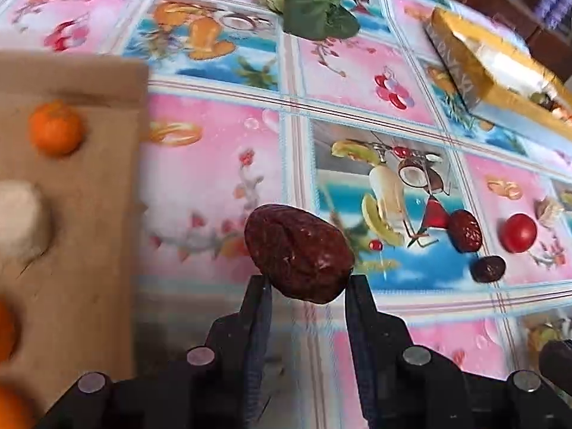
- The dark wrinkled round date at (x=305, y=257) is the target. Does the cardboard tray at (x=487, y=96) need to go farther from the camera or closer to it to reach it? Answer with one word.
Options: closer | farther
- closer
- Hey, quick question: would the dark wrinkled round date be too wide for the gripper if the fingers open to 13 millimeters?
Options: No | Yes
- Yes
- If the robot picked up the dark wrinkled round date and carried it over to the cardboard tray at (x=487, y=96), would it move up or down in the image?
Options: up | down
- up
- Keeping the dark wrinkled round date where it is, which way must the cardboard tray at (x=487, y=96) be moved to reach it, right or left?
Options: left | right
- left
